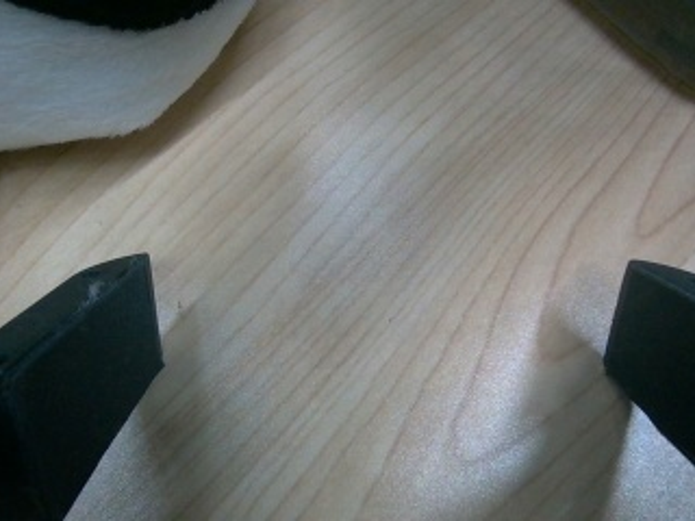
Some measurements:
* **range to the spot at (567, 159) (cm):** 11.9
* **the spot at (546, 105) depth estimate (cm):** 12.7
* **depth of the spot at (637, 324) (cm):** 8.0
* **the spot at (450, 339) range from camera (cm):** 9.9
